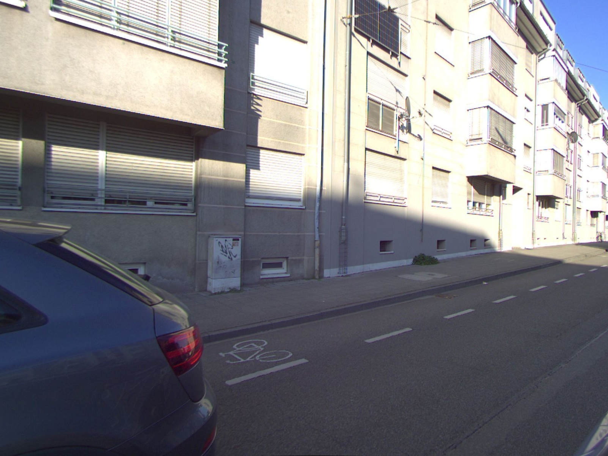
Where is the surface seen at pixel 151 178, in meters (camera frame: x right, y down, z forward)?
(-2.92, -0.92, 7.35)

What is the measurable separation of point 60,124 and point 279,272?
5127 millimetres

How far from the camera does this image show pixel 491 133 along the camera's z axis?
15.1 meters

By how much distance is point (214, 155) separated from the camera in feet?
25.9

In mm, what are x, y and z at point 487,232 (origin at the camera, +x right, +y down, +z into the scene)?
(8444, 189, 17082)

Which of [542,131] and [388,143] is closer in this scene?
[388,143]

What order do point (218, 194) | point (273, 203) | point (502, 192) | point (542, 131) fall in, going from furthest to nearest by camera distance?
point (542, 131)
point (502, 192)
point (273, 203)
point (218, 194)

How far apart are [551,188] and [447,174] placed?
39.7 ft

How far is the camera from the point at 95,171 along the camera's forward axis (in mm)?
6825

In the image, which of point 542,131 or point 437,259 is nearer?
point 437,259

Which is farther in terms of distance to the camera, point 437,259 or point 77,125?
point 437,259

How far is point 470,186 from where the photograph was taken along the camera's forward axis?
15.9 m

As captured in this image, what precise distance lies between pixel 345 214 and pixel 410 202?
11.6ft

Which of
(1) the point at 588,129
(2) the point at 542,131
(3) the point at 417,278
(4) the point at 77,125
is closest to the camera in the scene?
(4) the point at 77,125

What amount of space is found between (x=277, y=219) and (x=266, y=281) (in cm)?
143

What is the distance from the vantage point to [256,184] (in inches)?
343

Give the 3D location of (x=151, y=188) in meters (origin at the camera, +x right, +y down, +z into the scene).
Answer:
(-2.94, -0.73, 7.38)

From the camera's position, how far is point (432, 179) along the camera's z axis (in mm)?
13355

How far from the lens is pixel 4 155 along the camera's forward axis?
241 inches

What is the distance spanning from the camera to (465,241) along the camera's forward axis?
15412 millimetres

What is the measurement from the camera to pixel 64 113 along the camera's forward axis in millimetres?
6485

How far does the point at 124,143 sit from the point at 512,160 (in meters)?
16.1

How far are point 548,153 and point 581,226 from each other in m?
14.3
